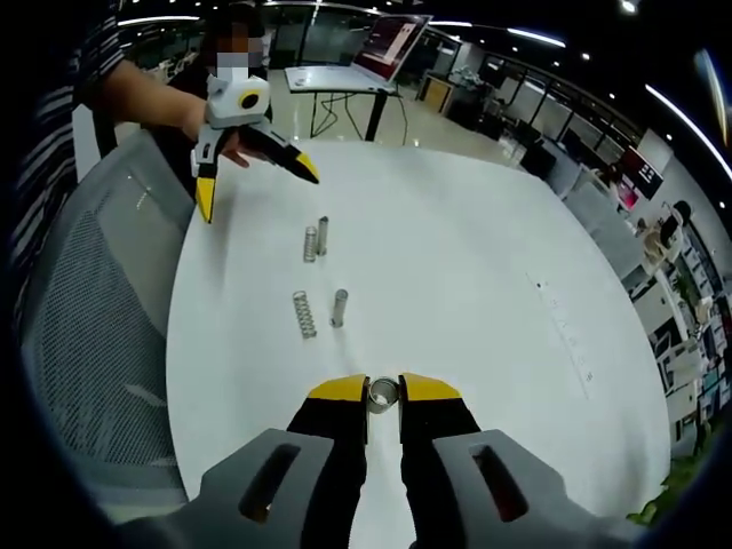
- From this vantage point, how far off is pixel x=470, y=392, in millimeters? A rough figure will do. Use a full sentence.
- Pixel x=470, y=392 has a depth from the camera of 243 millimeters.
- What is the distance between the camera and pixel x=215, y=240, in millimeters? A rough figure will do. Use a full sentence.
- Pixel x=215, y=240 lies at roughly 290 millimeters from the camera.
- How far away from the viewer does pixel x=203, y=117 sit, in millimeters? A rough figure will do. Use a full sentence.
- In this image, the depth of pixel x=203, y=117 is roughly 199 millimeters.
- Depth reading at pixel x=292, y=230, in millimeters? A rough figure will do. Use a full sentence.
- Measured from the camera, pixel x=292, y=230 is 334 millimeters away.
